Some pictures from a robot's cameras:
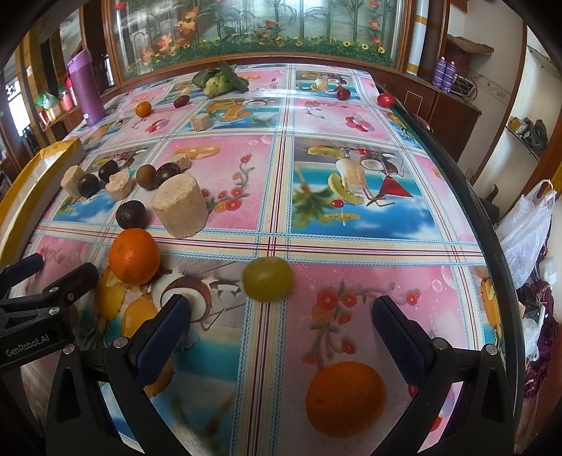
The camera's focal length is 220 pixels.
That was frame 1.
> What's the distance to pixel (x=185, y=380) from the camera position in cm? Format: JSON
{"result_cm": 8.4}
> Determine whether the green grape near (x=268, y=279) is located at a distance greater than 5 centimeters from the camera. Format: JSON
{"result": true}
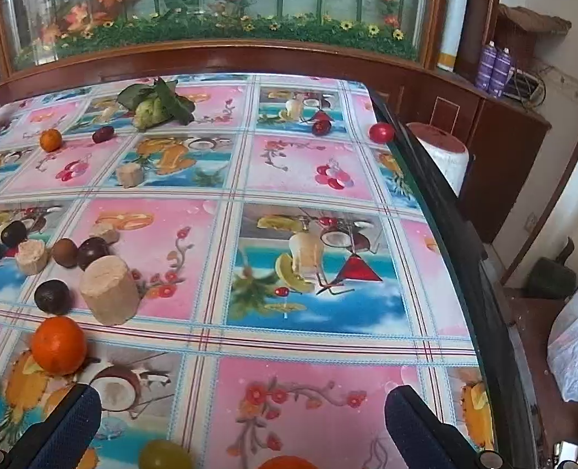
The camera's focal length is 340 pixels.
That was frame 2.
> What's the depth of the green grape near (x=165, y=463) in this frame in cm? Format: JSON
{"result_cm": 11.6}
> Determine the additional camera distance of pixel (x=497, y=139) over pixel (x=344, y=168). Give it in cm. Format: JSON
{"result_cm": 79.5}
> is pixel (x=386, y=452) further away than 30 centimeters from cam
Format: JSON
{"result": false}
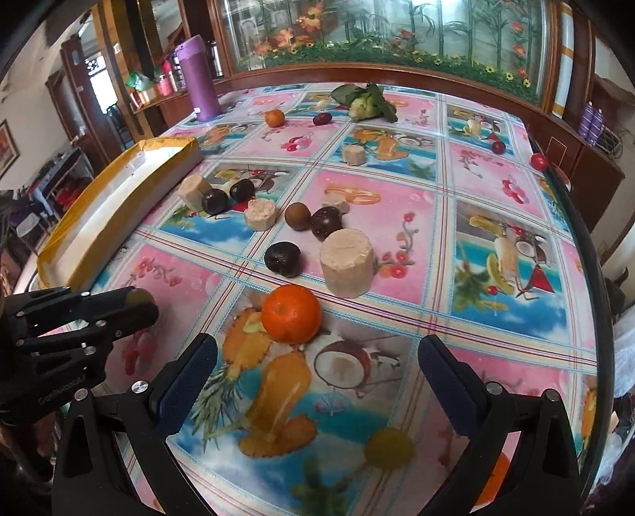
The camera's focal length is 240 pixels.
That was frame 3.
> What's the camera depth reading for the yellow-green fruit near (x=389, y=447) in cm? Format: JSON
{"result_cm": 9.7}
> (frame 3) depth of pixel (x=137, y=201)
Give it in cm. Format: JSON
{"result_cm": 22.6}
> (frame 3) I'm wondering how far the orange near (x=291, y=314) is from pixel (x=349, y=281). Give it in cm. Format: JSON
{"result_cm": 4.2}
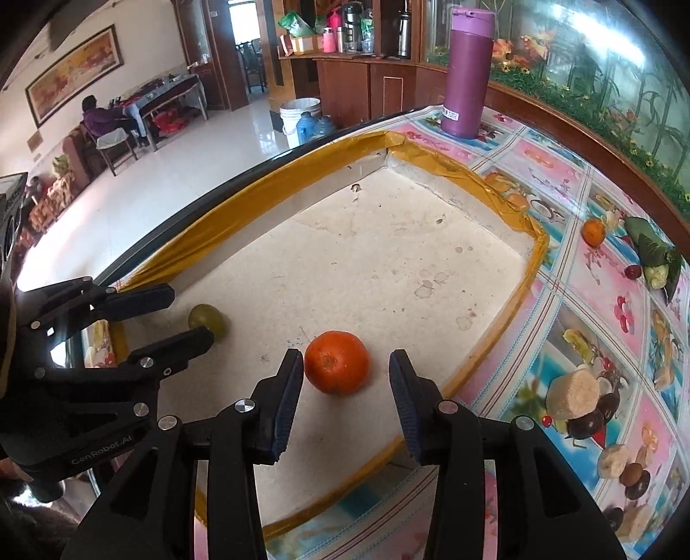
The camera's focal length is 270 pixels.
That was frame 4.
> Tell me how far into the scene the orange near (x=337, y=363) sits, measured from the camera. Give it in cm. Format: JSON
{"result_cm": 12.9}
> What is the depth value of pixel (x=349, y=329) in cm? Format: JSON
{"result_cm": 16.7}
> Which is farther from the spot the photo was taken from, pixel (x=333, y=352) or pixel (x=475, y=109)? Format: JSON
{"result": "pixel (x=475, y=109)"}
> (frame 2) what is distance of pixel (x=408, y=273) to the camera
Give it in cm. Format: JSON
{"result_cm": 25.2}
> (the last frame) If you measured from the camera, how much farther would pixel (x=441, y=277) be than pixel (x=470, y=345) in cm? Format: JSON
{"result_cm": 3.1}
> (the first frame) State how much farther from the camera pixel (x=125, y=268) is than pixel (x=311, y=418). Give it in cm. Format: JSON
{"result_cm": 2.4}
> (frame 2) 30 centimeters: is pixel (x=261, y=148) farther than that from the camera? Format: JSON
{"result": true}
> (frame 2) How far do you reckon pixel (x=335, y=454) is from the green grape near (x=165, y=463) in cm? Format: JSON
{"result_cm": 8.5}
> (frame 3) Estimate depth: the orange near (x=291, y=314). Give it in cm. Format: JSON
{"result_cm": 12.8}
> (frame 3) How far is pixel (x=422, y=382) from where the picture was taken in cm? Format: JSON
{"result_cm": 12.0}
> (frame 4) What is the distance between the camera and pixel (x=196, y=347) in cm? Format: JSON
{"result_cm": 12.9}
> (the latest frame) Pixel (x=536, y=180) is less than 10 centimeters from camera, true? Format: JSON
{"result": false}
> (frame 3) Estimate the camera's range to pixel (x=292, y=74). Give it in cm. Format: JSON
{"result_cm": 100.9}
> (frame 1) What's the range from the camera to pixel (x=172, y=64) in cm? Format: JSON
{"result_cm": 87.5}
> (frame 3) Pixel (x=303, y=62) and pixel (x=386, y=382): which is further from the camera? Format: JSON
{"result": "pixel (x=303, y=62)"}
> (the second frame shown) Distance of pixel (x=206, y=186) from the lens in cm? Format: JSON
{"result_cm": 31.0}
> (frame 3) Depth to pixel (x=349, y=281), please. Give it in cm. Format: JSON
{"result_cm": 14.7}
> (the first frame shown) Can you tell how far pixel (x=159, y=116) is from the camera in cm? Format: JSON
{"result_cm": 28.2}
